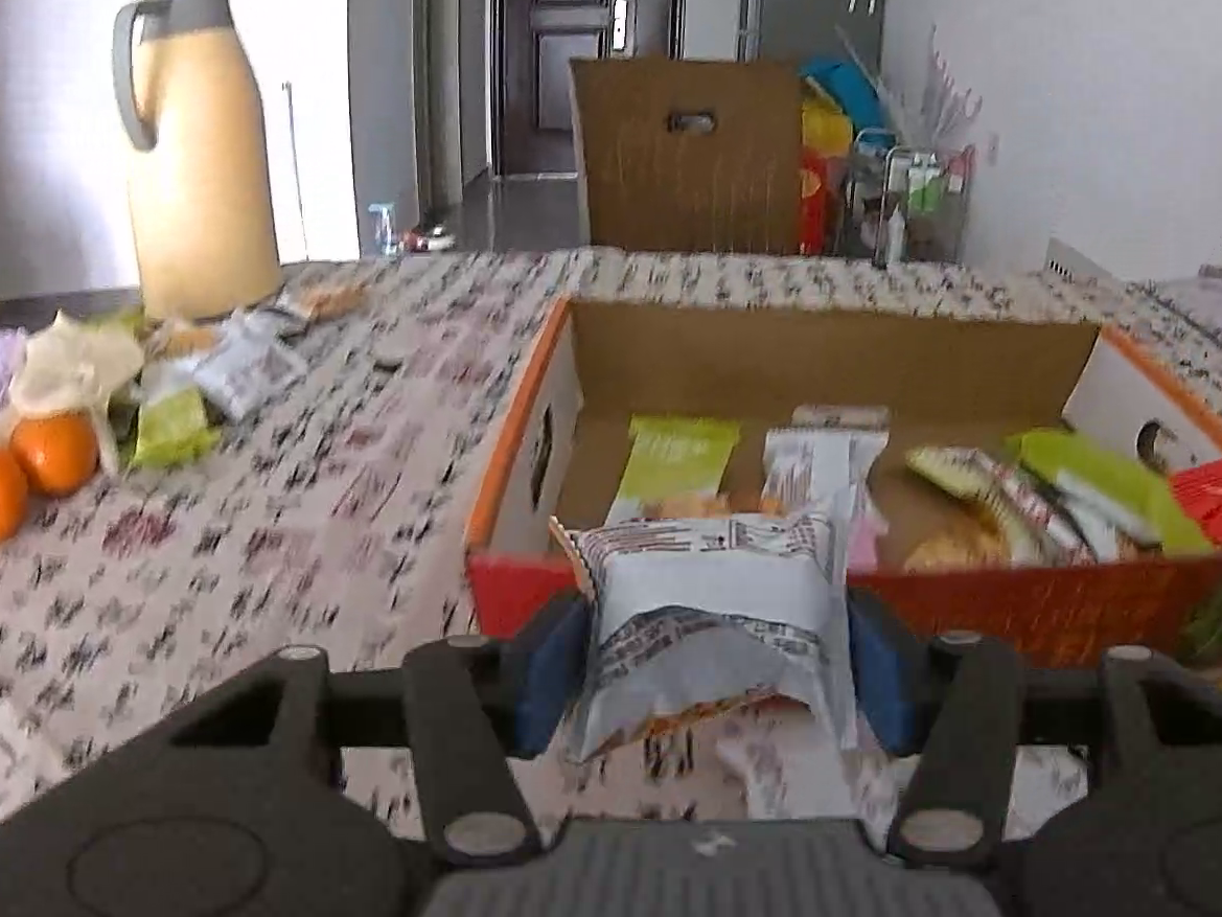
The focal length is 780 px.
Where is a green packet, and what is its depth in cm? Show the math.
Pixel: (676, 457)
Endpoints: (627, 462), (718, 486)
Span in the image = sqrt((718 - 627)^2 + (486 - 462)^2) = 94 px
Real span: about 4.3 cm
Distance from the camera = focal length * real span / span in the image = 780 * 4.3 / 94 = 35.7 cm
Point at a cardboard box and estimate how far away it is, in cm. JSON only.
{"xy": [688, 151], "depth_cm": 119.5}
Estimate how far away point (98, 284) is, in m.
2.50
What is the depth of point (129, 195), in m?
0.50
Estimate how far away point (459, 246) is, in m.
3.19
